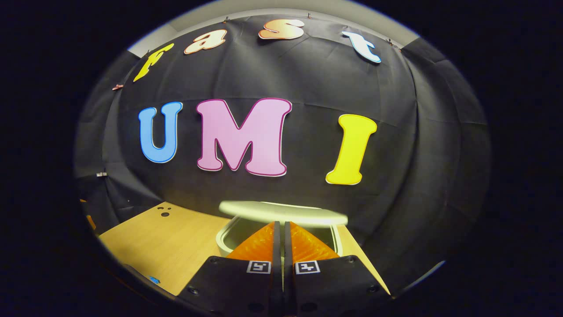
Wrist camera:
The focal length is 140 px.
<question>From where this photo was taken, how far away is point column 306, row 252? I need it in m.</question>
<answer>That's 0.082 meters.</answer>
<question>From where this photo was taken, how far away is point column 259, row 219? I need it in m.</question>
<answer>That's 0.192 meters.</answer>
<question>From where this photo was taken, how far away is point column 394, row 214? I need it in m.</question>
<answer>That's 0.490 meters.</answer>
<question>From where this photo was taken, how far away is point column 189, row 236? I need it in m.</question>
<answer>That's 0.444 meters.</answer>
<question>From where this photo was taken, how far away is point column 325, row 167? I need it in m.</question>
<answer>That's 0.492 meters.</answer>
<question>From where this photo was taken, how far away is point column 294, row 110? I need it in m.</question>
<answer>That's 0.433 meters.</answer>
